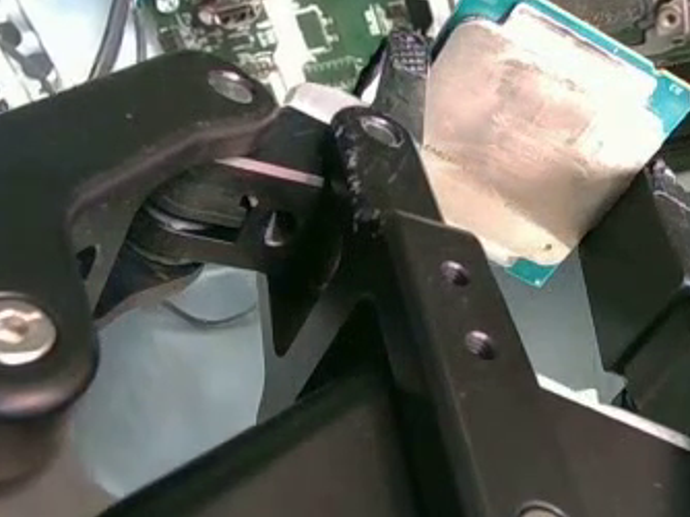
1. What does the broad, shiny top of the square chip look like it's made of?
Metal
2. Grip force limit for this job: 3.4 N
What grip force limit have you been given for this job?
3.4 N
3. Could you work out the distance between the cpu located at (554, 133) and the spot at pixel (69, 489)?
approx. 3.9 inches
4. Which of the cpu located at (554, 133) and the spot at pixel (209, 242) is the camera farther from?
the cpu located at (554, 133)
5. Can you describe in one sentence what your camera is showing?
My black gripper is in the foreground with a square computer processor at its fingers, and part of a green circuit board is visible behind it.
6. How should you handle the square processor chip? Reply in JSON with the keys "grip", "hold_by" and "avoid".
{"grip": "gentle", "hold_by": "the edges", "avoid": "touching the contacts on the underside"}
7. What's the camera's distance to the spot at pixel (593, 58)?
approx. 5.1 inches
